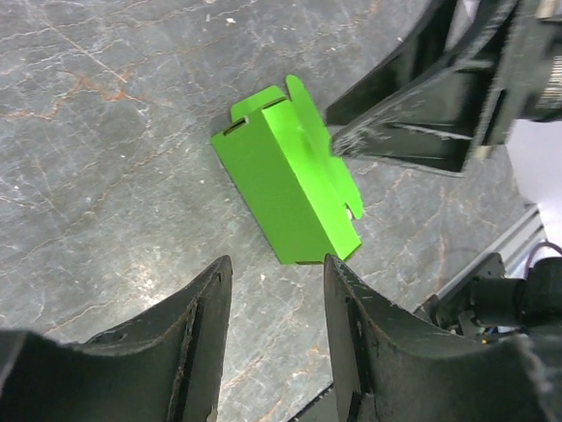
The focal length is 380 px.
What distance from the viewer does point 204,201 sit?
0.307 metres

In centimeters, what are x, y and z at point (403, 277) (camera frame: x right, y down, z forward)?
(14.3, 7.8, 44.2)

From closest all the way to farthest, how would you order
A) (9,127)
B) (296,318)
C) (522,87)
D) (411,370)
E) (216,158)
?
(411,370), (522,87), (9,127), (216,158), (296,318)

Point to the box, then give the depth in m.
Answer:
(291, 181), 0.272 m

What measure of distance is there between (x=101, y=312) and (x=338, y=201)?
0.181m

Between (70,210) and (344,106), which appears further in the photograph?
(344,106)

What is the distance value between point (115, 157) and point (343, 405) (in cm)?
23.3

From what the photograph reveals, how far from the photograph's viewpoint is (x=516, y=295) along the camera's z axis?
453 millimetres

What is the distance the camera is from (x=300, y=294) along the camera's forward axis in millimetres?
351

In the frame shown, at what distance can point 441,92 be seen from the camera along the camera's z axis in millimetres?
211

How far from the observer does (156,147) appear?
289 mm

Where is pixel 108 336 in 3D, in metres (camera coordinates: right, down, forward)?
(-0.035, 0.025, 0.075)

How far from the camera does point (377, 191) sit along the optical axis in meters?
0.436

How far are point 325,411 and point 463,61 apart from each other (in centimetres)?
30.8

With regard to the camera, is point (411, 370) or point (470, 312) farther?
point (470, 312)

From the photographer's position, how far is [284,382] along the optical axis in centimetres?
32.7

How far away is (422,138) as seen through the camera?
227mm

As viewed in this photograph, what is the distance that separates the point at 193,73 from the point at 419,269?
0.338m
